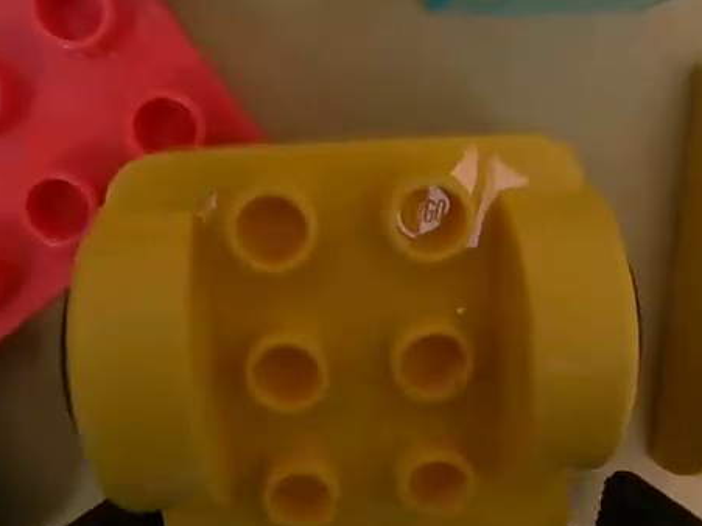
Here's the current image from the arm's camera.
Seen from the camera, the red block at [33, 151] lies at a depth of 8 centimeters.
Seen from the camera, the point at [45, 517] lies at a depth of 10 centimeters.
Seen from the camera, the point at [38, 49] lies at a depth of 7 centimeters.
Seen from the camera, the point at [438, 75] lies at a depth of 9 centimeters.
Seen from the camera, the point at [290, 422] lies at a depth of 7 centimeters.
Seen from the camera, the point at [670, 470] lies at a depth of 9 centimeters.
